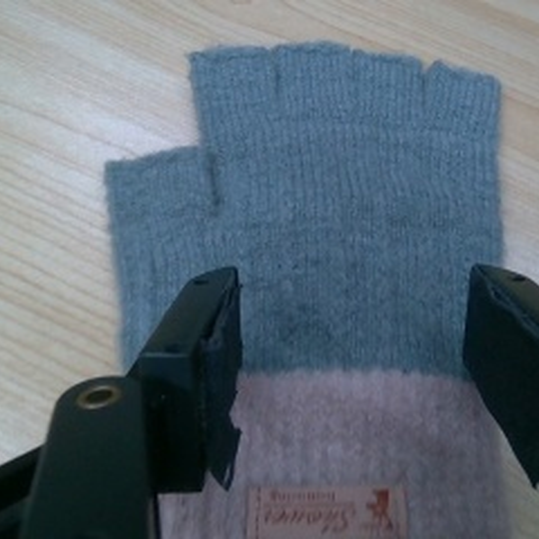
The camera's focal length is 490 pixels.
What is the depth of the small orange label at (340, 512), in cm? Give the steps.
Actual size ≈ 3.2 cm
Edge pixels: (250, 512), (405, 512)
Size in pixels = 405 - 250 = 155 px
Depth = focal length × actual size / size in pixels = 490 × 3.2 / 155 = 10.1 cm
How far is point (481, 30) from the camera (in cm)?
16.8
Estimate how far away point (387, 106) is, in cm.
14.8
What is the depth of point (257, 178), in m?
0.137
